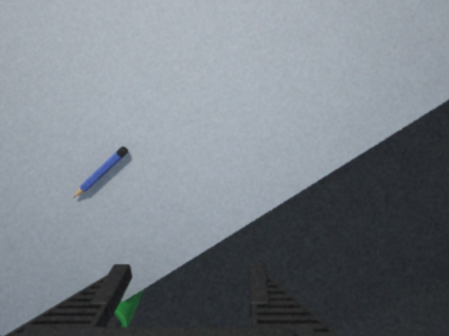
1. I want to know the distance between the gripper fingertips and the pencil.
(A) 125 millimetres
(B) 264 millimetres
B
